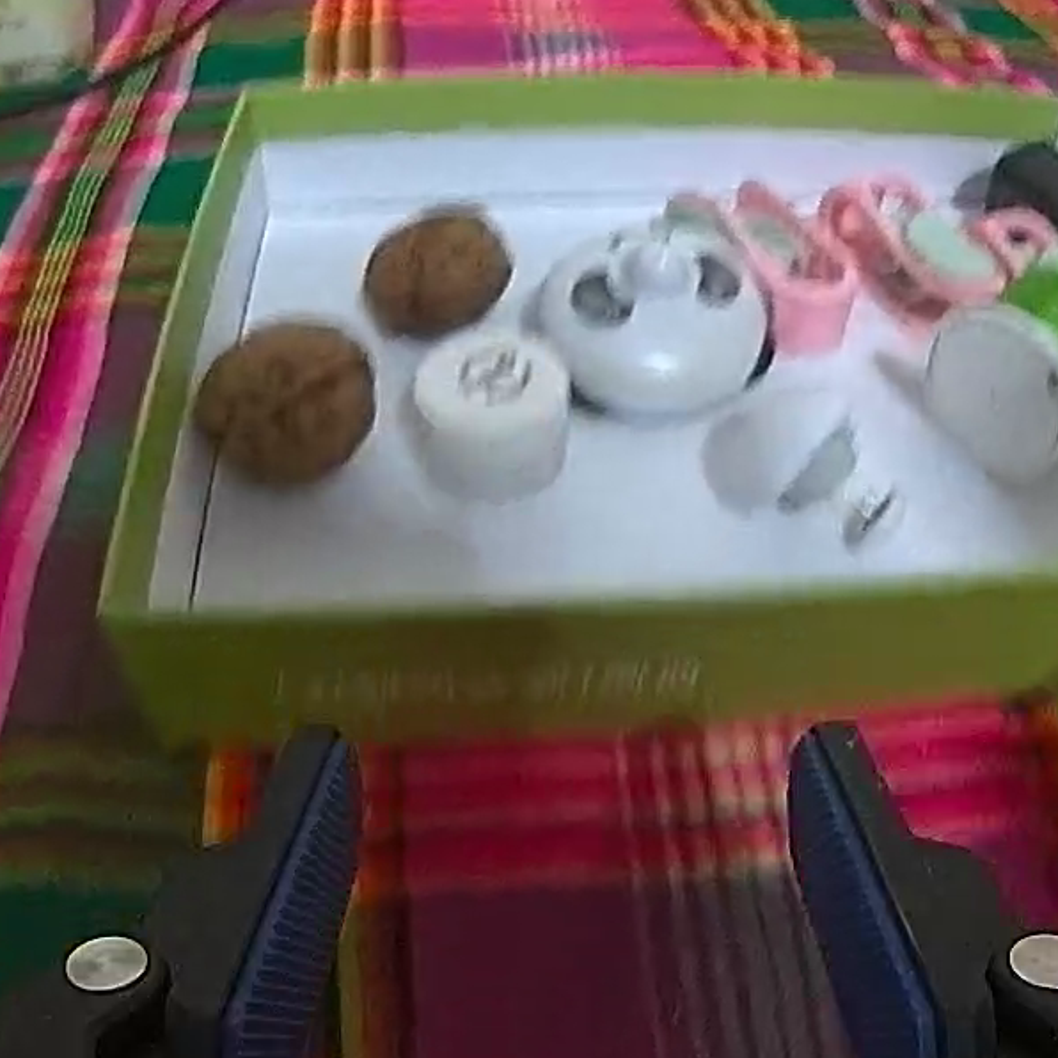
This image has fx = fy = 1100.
**On a slide of this picture viewed from its printed side, which way from the white plug is the white jar, right or left?
[a] left [b] right**
[a] left

**Which side of the white plug, left or right, should a spoon go if it must sit between the white plug and the green-and-white roll in the picture?
[a] right [b] left**
[a] right

**If the wrist turned the camera away from the green-and-white roll, would it be turning right or left?
[a] left [b] right**
[a] left

